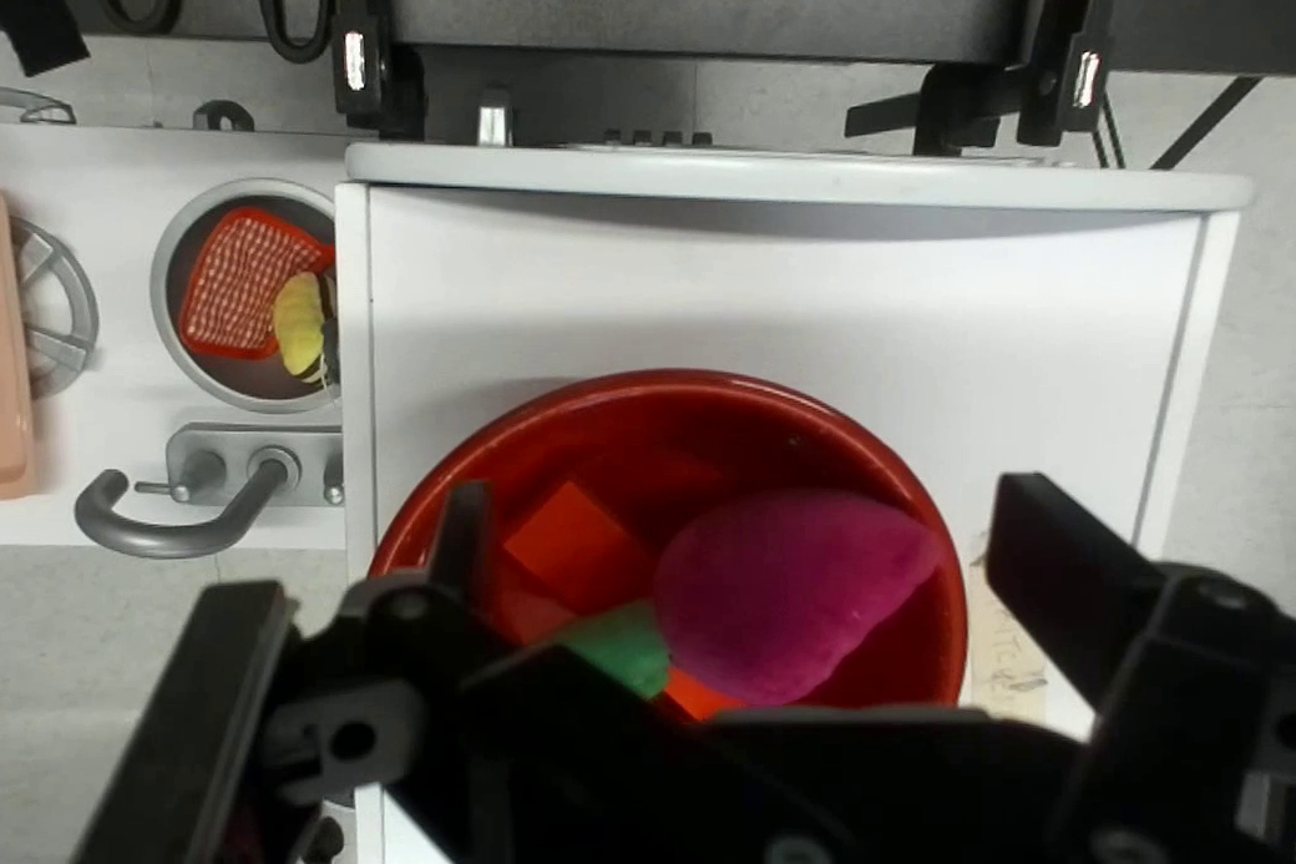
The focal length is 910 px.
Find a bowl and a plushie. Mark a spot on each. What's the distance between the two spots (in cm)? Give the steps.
Bowl: at (669, 404), depth ≈ 23.2 cm
Plushie: at (783, 595), depth ≈ 22.3 cm
Gap across the image ≈ 5.4 cm
Depth gap = 23.2 − 22.3 = 0.9 cm
Total distance = √(gap across the image² + depth gap²) = √(5.4² + 0.9²) = 5.5 cm
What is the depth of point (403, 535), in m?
0.225
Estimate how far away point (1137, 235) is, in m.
0.265
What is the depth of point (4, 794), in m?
1.287
